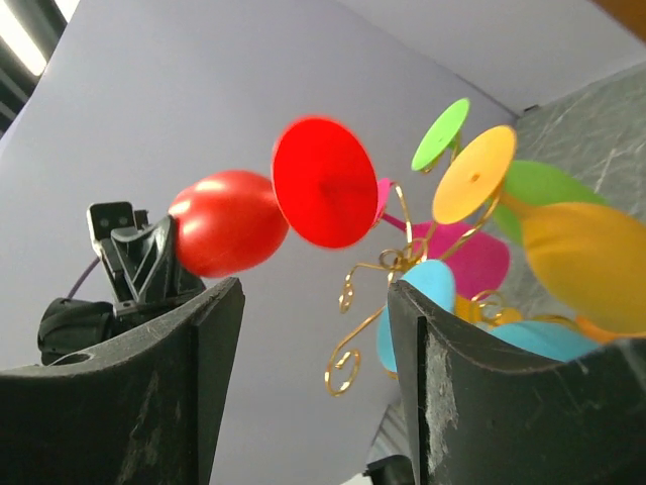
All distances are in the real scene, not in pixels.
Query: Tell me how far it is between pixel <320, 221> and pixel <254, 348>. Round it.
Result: Best guess: 62 cm.
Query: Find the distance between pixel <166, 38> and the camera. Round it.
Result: The depth is 73 cm.
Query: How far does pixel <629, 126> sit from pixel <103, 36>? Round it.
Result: Estimated: 89 cm.
